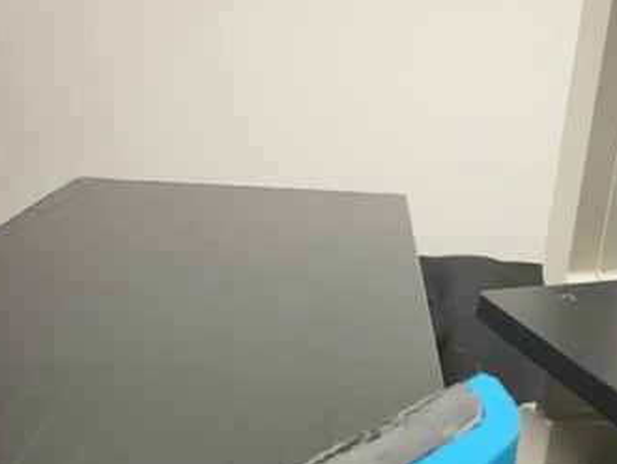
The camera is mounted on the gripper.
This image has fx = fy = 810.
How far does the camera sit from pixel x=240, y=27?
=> 99.8 centimetres
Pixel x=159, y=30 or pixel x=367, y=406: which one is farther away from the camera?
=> Pixel x=159, y=30
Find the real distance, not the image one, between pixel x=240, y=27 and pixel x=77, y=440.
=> 78.8 centimetres
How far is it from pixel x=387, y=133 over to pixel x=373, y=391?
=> 73.5 centimetres
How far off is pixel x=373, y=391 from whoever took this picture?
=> 30.7 centimetres
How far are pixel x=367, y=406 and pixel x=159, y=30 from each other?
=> 79.7 centimetres
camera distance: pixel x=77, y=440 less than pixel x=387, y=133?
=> Yes
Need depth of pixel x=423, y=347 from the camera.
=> 34.9 centimetres
